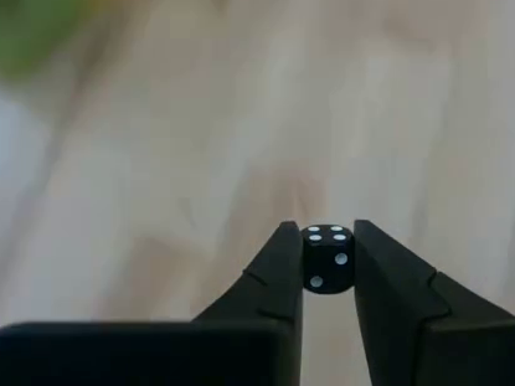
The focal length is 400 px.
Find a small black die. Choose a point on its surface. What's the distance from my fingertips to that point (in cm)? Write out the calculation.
Where the fingertips would meet: at (330, 236), depth ~ 11.0 cm
Small black die: at (325, 258), depth ~ 10.2 cm
Ahead = object depth - fingertip depth = 10.2 - 11.0 = -0.8 cm
Right of the fingertips ~ -0.2 cm
Down from the fingertips ~ 0.4 cm
Total distance = sqrt(ahead**2 + right**2 + down**2) = sqrt((-0.8)**2 + (-0.2)**2 + 0.4**2) = 0.9 cm
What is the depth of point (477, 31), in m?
0.22
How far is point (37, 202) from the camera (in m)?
0.20
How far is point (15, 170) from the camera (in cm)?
20.8
